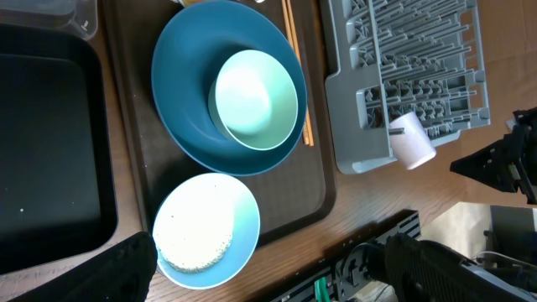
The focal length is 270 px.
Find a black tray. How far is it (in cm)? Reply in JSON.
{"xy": [42, 151], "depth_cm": 24.0}
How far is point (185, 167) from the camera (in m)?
0.317
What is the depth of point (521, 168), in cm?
34.9
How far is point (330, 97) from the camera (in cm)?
46.4
